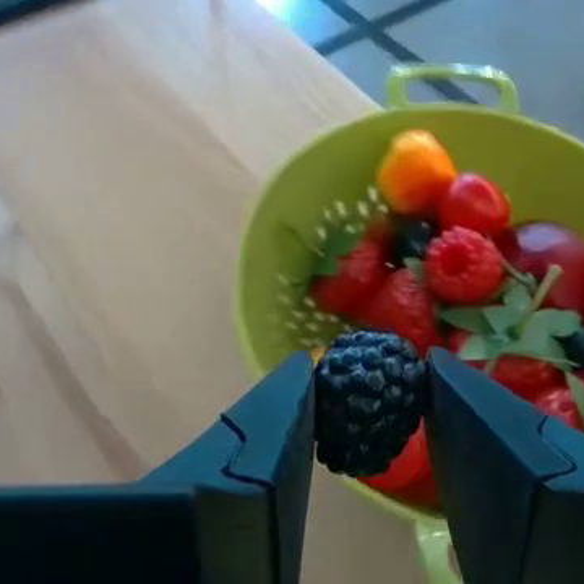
- Suppose a bug flipped the camera feed horizontally. Would the lime-green colander then show up to the left or right of the dark bumpy berry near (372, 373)?
- left
- To centre the red raspberry-like fruit near (463, 258), which direction would be counterproductive to pan, left or right?
- left
- Pulling the red raspberry-like fruit near (463, 258) toward the side edge of the photo it's farthest from: right or left?
- left
- Does the lime-green colander miss out on being the more distant of it and the dark bumpy berry from the lens?
- no
- If the arm adds an item to the left end of the row formed by the dark bumpy berry and the lime-green colander, which one does it go next to, the dark bumpy berry or the lime-green colander?
- the dark bumpy berry
- If the lime-green colander and the dark bumpy berry were slid sideways until both sat on one line of sight from the camera, which would be hidden behind the other, the dark bumpy berry or the lime-green colander?
- the lime-green colander
